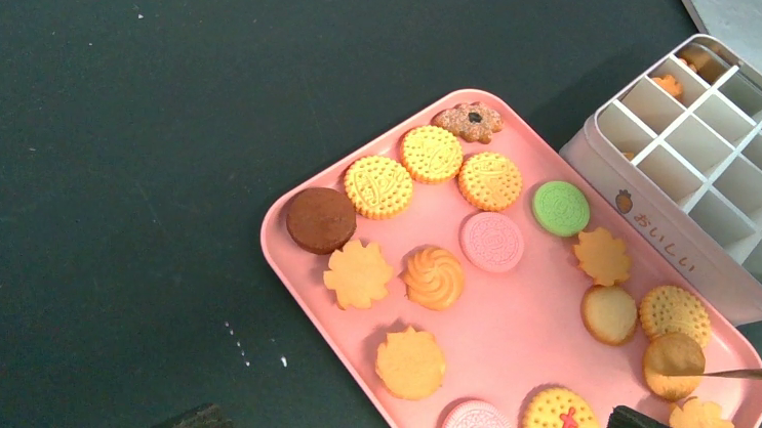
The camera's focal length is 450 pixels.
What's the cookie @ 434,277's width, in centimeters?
4.0 centimeters

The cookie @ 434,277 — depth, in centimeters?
28.3 centimeters

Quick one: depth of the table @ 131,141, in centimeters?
30.7 centimeters

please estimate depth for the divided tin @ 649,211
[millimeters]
316 millimeters

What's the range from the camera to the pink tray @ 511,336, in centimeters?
28.8 centimeters

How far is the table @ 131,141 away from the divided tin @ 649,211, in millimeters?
366 millimeters

